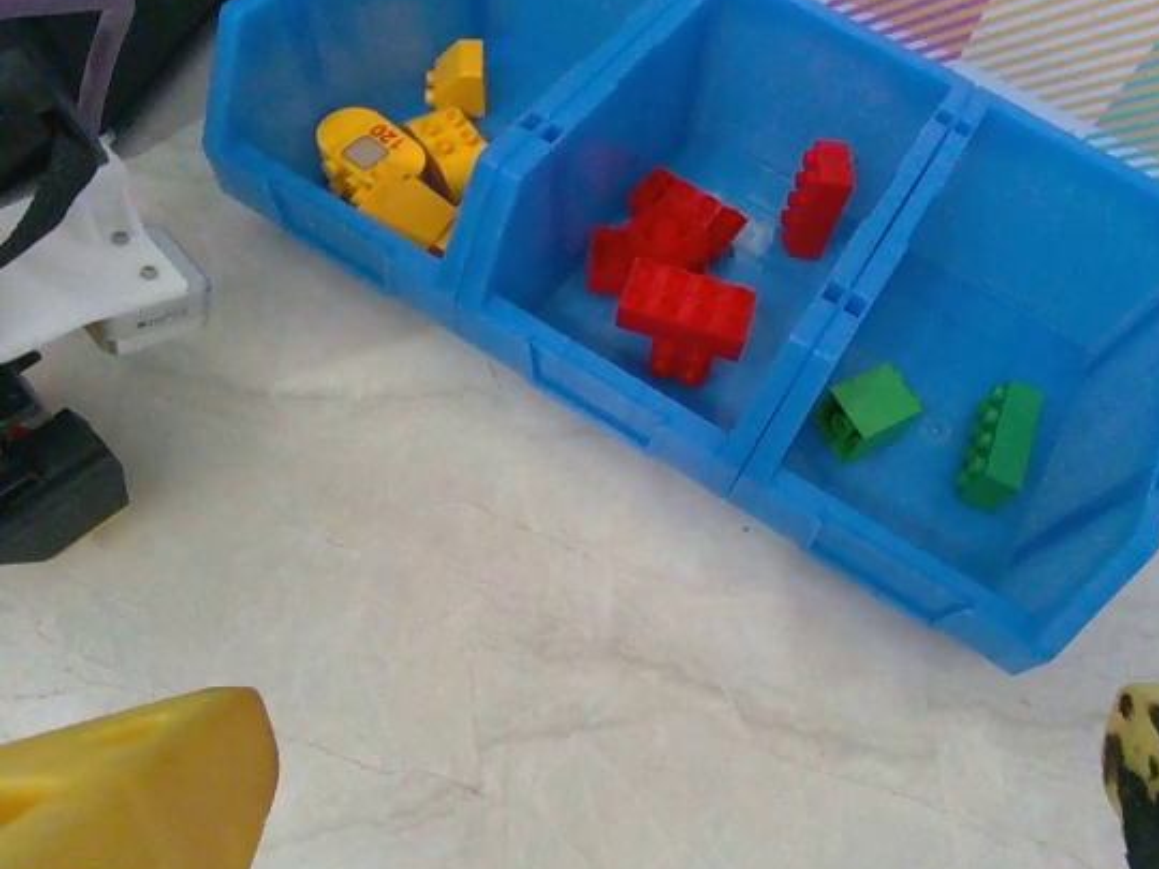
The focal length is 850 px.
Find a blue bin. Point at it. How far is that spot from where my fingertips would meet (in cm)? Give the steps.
Where the fingertips would meet: at (690, 732), depth ≈ 9.3 cm
Blue bin: at (999, 252), depth ≈ 48.4 cm
Forward = object depth - fingertip depth = 48.4 - 9.3 = 39.1 cm
Right of the fingertips ≈ 18.4 cm
Down from the fingertips ≈ -12.9 cm
Straight-line distance = sqrt(forward^2 + right^2 + down^2) = sqrt(39.1^2 + 18.4^2 + (-12.9)^2) = 45.1 cm
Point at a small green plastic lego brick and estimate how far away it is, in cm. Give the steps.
Location: (866, 410)
Edges: (824, 433), (909, 390)
Size in pixels = sqrt((909 - 824)^2 + (433 - 390)^2) = 95 px
True size ≈ 4.8 cm
Depth = focal length * true size / size in pixels = 850 * 4.8 / 95 = 42.9 cm
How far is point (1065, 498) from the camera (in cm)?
40.8
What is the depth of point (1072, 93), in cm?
48.1
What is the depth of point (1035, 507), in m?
0.433
